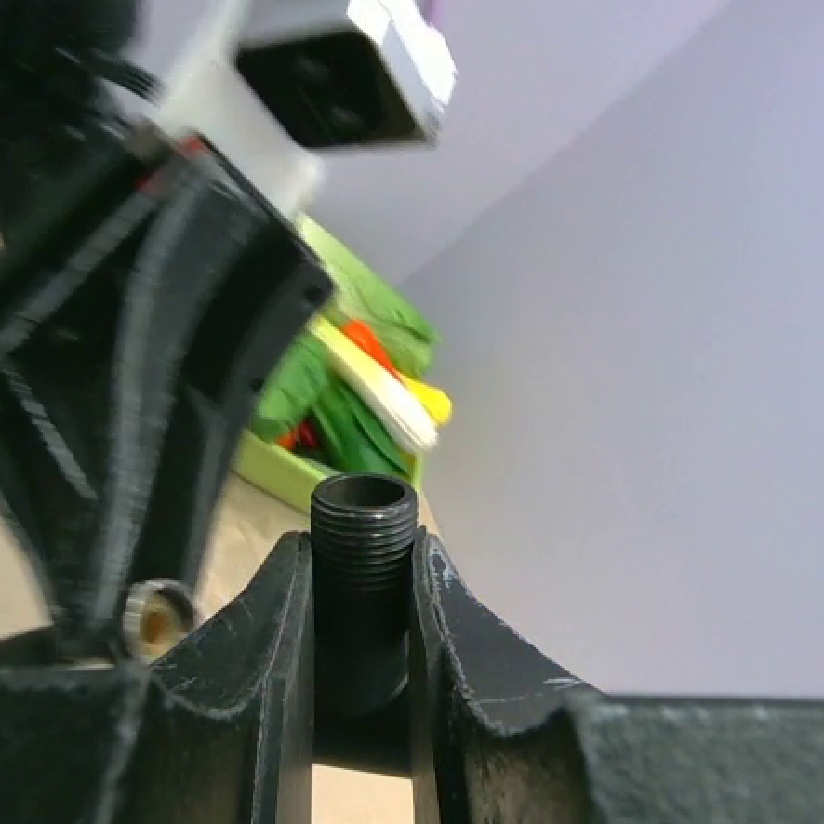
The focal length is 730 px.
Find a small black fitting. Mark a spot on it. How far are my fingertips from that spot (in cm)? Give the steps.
Where the fingertips would meet: at (363, 546), depth ≈ 14.9 cm
Small black fitting: at (361, 512), depth ≈ 12.5 cm
Ahead = object depth − fingertip depth = 12.5 − 14.9 = -2.4 cm
Right of the fingertips ≈ 0.0 cm
Down from the fingertips ≈ -0.9 cm
Straight-line distance = √(ahead² + right² + down²) = √((-2.4)² + 0.0² + (-0.9)²) = 2.6 cm
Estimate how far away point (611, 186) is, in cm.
83.1
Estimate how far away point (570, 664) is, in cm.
80.7
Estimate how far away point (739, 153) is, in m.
0.737
